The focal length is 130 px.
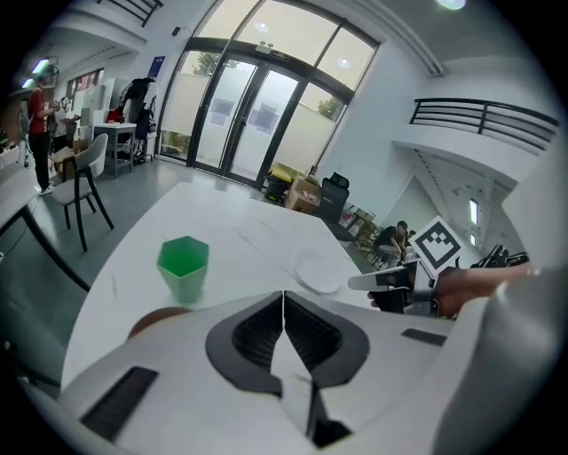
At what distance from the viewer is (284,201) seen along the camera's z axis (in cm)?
266.2

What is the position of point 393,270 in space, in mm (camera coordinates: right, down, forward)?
(170, 67, 164)

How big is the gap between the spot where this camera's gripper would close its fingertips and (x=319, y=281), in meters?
0.26

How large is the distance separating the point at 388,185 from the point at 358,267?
2141mm

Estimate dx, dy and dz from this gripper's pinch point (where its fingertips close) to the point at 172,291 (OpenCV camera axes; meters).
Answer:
(-0.158, 0.035, 0.033)

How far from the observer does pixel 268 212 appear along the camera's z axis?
1.763 feet

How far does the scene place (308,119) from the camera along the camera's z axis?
2184mm

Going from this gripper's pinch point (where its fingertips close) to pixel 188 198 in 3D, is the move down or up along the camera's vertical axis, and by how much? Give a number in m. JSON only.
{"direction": "up", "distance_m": 0.146}

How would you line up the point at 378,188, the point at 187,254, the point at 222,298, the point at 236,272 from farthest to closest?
1. the point at 378,188
2. the point at 236,272
3. the point at 222,298
4. the point at 187,254

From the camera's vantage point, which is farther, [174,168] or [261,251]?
[174,168]

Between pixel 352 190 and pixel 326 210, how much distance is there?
1367 millimetres

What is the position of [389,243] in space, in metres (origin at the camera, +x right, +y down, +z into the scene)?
(2.532, 0.392, 2.661)

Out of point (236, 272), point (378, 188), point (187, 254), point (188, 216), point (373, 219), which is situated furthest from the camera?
point (373, 219)

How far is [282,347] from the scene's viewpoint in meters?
0.17

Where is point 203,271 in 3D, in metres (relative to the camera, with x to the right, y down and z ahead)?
(-0.096, 0.055, 0.146)

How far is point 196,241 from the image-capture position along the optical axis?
0.557ft

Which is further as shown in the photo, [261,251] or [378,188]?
[378,188]

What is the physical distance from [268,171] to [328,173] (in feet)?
4.08

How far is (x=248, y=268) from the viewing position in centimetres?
28.4

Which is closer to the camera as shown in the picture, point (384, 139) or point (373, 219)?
point (384, 139)

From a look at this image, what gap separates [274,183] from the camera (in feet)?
8.07

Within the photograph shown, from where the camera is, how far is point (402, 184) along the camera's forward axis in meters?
2.69

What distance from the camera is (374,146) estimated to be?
220.8cm

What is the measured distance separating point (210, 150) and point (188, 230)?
286.9 cm

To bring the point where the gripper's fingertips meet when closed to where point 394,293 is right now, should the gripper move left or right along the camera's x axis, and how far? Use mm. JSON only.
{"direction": "right", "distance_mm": 170}

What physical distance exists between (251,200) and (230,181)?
2.44m

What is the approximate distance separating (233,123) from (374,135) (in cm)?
278.1
